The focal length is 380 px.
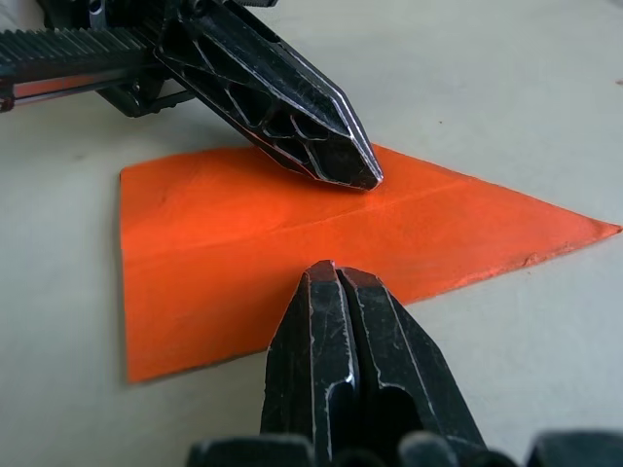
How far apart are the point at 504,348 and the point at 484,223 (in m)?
0.039

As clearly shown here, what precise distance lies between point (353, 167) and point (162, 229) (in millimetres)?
63

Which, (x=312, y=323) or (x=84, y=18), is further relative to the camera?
(x=84, y=18)

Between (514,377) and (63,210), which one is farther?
(63,210)

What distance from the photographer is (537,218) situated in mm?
119

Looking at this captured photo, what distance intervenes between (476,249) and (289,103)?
71mm

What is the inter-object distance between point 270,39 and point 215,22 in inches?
0.66

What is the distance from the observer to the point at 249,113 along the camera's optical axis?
0.120 m

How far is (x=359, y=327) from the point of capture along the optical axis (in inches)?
2.70

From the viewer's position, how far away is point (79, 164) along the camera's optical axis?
13.7 centimetres

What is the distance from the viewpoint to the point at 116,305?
0.105 metres

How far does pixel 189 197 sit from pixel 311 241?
0.043 meters

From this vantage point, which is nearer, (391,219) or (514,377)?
(514,377)

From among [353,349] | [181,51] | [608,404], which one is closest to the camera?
[353,349]

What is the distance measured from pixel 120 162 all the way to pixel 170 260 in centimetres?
5.1

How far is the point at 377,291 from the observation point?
0.252 ft

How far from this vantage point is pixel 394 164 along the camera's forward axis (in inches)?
5.18

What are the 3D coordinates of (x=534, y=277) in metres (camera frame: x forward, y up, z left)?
(0.109, -0.013, -0.064)

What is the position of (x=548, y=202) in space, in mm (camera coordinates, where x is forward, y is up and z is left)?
(123, 9, -77)

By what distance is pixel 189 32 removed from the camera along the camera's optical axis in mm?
112

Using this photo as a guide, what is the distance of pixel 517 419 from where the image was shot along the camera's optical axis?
0.088 meters

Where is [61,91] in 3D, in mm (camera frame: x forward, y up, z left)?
(102, 38, 68)

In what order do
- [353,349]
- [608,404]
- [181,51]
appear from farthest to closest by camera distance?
[181,51], [608,404], [353,349]
